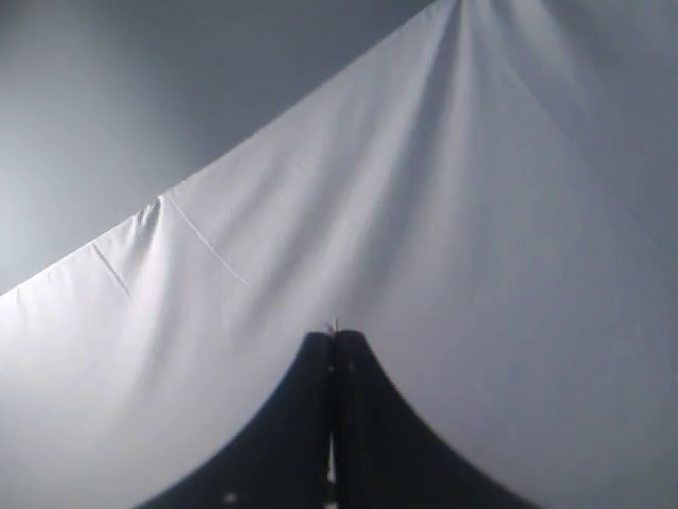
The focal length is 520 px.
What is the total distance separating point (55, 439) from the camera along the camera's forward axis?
0.732 metres

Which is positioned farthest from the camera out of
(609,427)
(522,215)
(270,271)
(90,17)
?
(90,17)

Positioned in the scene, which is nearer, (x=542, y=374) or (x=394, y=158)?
(x=542, y=374)

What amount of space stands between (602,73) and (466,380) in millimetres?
375

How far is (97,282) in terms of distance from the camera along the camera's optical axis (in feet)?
2.441

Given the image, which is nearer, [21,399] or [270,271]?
[270,271]

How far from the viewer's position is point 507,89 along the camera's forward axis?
0.617 m

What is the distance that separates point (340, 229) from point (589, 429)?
1.113ft

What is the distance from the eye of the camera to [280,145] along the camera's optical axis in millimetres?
686

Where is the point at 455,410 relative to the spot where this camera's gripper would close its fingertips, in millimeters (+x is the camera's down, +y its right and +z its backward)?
(160, 127, -446)

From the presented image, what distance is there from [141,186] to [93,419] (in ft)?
1.074

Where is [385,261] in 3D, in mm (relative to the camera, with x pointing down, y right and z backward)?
(33, 56, -613)

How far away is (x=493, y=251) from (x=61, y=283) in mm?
600

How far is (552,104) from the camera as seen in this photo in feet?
1.982

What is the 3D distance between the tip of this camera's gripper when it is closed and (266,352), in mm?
548

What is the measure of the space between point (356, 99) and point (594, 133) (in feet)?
0.921

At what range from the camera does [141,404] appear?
0.698 meters

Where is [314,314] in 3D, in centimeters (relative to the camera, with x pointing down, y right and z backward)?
(9.8, -2.8, -62.8)

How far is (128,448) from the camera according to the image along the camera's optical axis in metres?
0.693

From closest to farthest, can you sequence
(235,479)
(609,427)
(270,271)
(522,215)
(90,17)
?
(235,479) < (609,427) < (522,215) < (270,271) < (90,17)

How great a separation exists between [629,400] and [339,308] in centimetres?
31.3

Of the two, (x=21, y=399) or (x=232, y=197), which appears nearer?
(x=232, y=197)

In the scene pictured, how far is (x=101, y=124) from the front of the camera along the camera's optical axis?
770 mm

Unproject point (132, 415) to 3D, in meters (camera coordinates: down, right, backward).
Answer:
(0.242, -0.272, -0.700)

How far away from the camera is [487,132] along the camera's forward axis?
0.613 m

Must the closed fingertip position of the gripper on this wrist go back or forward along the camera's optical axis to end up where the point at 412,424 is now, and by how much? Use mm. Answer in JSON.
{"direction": "back", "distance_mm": 41}

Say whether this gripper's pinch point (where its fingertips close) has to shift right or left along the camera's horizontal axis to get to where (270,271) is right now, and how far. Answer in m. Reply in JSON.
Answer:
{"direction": "left", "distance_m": 0.084}
